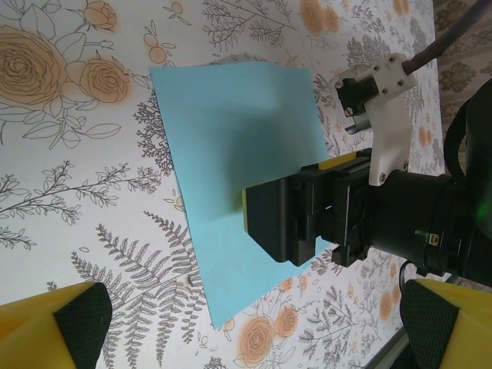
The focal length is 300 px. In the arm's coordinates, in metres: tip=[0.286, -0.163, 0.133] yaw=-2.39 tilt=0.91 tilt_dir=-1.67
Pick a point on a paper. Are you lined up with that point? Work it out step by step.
Paper: pixel (243, 127)
Spot straight below the gripper: (117, 257)
Offset right in the picture ≈ 0.101 m
Offset up in the picture ≈ 0.099 m
Picture right, in the arm's axes = (cos(yaw), sin(yaw)) = (cos(-2.39), sin(-2.39)) = (-0.731, -0.683)
Picture up, in the arm's axes = (-sin(yaw), cos(yaw)) = (0.683, -0.731)
Move = offset right · picture right + offset up · picture up = 0.101 · (-0.731, -0.683) + 0.099 · (0.683, -0.731) = (-0.006, -0.141) m
Goal = tip + move = (0.286, -0.163) + (-0.006, -0.141) = (0.280, -0.304) m
Length of the move = √((-0.006)² + (-0.141)²) = 0.141 m
Lined up (within 0.02 m)? 0.141 ≥ 0.02, so no
